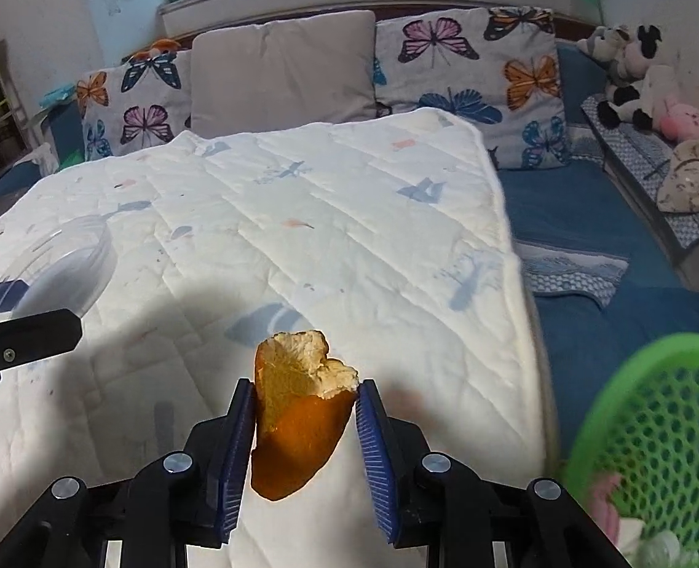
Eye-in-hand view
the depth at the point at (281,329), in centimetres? It's about 23.4 cm away.
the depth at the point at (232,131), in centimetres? It's about 104.0 cm away.
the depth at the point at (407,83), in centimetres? It's about 92.5 cm away.
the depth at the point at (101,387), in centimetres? It's about 20.8 cm away.
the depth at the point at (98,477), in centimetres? It's about 16.2 cm away.
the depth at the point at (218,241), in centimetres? It's about 31.0 cm away.
